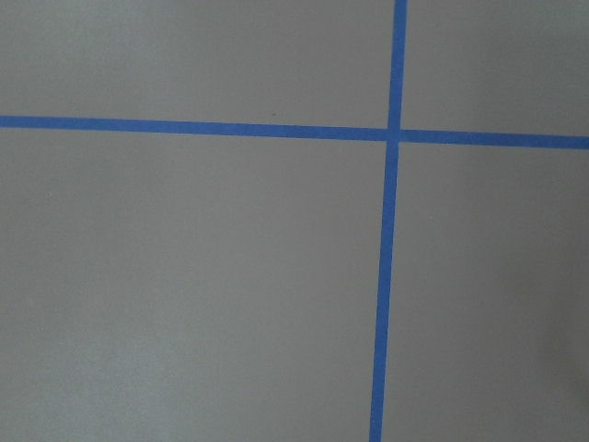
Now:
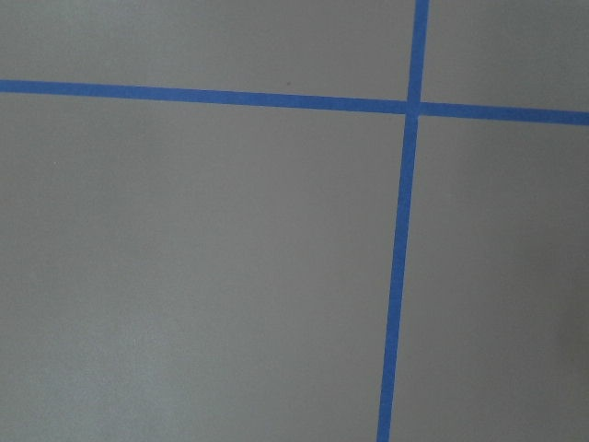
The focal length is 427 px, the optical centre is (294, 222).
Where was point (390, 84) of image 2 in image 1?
[371, 112]
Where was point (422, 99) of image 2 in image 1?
[402, 127]
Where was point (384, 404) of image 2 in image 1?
[374, 421]
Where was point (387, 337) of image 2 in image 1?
[376, 356]
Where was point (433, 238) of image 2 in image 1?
[417, 259]
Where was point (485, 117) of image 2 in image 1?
[463, 142]
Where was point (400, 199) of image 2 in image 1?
[384, 222]
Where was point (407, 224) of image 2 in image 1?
[391, 246]
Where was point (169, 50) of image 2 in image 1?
[159, 84]
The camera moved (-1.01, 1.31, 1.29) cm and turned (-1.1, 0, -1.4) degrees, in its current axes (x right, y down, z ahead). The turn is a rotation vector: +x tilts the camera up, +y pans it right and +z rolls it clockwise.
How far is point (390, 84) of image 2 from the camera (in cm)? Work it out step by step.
Match in image 1: (371, 112)
Lens distortion: small
Corrected for the turn = (371, 112) rotated by (1.1, 0, 1.4) degrees = (374, 105)
Shift in y = 105 - 84 = 21 px
Pixels from centre = 105 - 222 = -117 px
Depth = (focal length * move down - pixels from centre * move ahead) / shift = (427 * 1.31 - (-117) * 1.29) / 21 = (559.37 - (-150.93)) / 21 = 710.3 / 21 = 33.8 cm
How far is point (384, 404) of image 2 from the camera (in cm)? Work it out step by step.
Match in image 1: (374, 421)
Lens distortion: small
Corrected for the turn = (374, 421) rotated by (1.1, 0, 1.4) degrees = (369, 413)
Shift in x = 369 - 384 = -15 px
Pixels from centre = 369 - 294 = 75 px
Depth = (focal length * move right - pixels from centre * move ahead) / shift = (427 * (-1.01) - 75 * 1.29) / (-15) = (-431.27 - 96.75) / (-15) = -528.02 / (-15) = 35.2 cm
